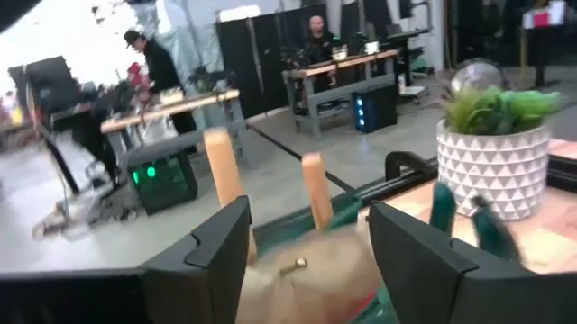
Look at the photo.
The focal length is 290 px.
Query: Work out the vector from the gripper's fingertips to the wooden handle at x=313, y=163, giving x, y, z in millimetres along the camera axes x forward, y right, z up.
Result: (119, 8, 20)
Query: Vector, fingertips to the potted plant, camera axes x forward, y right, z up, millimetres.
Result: (258, 247, 57)
